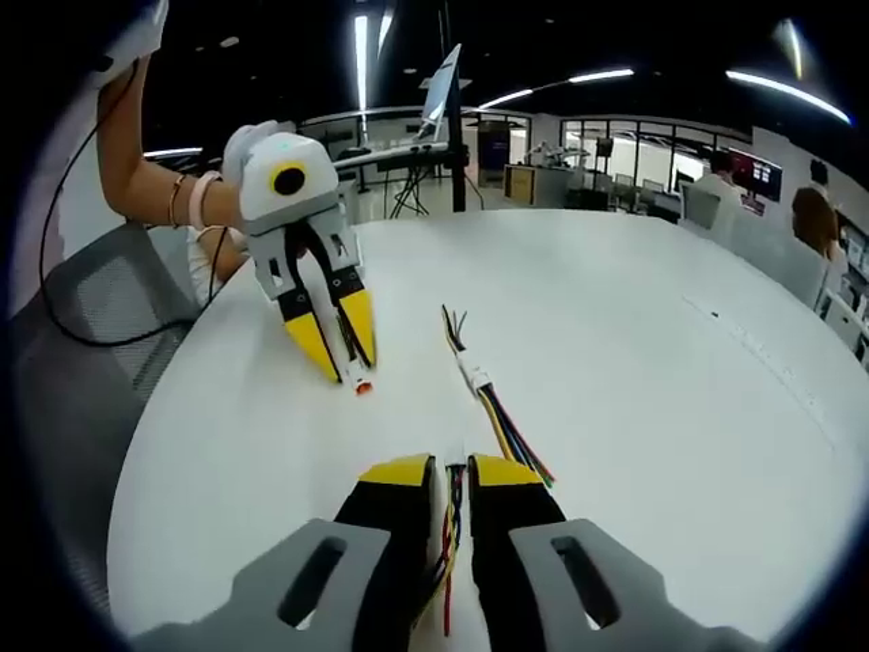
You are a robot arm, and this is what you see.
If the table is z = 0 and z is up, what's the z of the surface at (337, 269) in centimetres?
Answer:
5.5cm
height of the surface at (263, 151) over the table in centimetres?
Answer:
15.1cm
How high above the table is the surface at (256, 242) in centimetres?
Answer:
8.5cm
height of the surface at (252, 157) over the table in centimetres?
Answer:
14.8cm
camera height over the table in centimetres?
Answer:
12.5cm
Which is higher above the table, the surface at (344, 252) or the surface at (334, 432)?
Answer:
the surface at (344, 252)
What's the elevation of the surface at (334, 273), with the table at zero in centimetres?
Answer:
5.4cm
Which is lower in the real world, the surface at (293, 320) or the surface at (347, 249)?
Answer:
the surface at (293, 320)
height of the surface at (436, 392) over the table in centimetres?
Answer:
0.0cm
